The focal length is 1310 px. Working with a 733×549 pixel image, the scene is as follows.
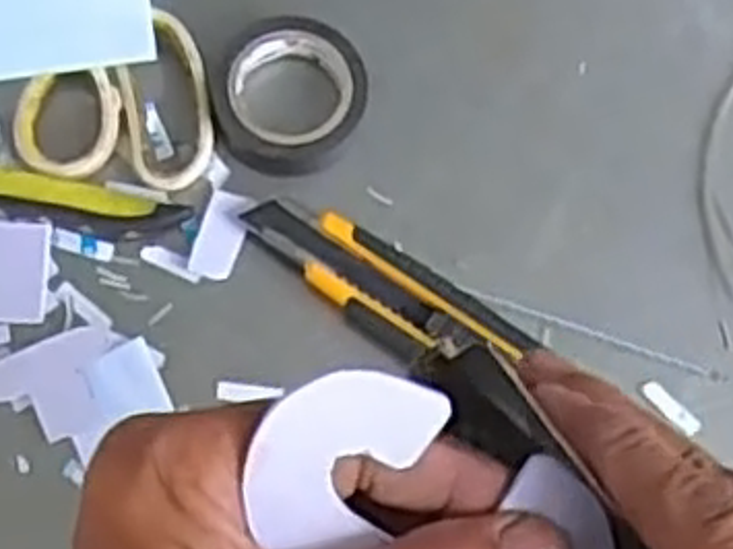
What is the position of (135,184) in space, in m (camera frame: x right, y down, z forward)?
(-0.090, -0.035, 0.504)

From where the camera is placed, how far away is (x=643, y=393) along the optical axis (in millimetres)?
502

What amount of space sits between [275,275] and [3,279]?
104 mm

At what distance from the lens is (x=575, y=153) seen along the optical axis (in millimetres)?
525

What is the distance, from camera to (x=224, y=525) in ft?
0.864

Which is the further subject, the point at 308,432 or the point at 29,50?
the point at 29,50

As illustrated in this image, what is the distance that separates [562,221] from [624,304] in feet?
0.131

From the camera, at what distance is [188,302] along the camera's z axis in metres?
0.500

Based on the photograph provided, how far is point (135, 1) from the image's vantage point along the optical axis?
0.506 m

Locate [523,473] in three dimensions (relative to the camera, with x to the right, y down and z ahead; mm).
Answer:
(33, 42, 280)

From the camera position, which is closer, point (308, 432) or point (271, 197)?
point (308, 432)

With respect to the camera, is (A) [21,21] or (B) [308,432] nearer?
(B) [308,432]

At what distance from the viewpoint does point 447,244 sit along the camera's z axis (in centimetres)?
50.9

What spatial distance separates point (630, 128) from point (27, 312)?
0.813 feet

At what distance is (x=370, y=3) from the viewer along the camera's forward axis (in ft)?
1.752

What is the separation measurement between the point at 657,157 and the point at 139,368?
22.0 centimetres

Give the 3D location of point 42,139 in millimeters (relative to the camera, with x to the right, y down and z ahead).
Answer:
(-127, -53, 505)

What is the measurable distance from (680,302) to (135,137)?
222mm

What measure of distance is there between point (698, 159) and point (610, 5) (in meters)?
0.075

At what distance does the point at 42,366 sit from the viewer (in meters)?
0.484

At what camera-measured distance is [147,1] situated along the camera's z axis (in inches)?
19.96
